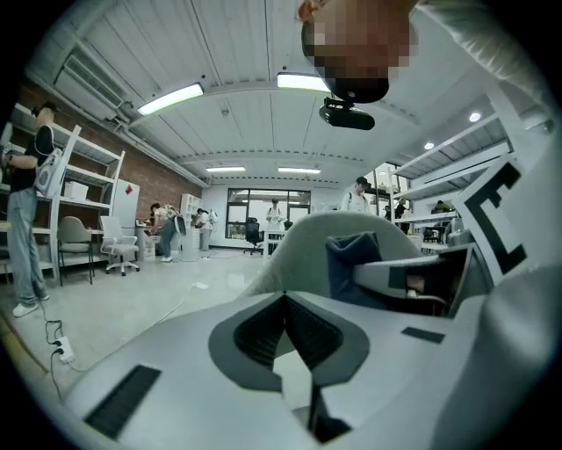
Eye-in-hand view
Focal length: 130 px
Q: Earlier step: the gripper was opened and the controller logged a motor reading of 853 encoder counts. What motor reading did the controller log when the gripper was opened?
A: 853 encoder counts
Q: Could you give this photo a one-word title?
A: Workshop
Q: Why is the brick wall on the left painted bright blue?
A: The brick wall isn't bright blue; it's a reddish brown.
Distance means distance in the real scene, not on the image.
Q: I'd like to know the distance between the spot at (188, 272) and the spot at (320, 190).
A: 16.5 feet
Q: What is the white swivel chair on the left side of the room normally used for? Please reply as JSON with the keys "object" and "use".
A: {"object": "white swivel chair", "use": "sitting on, usually at a desk or table"}
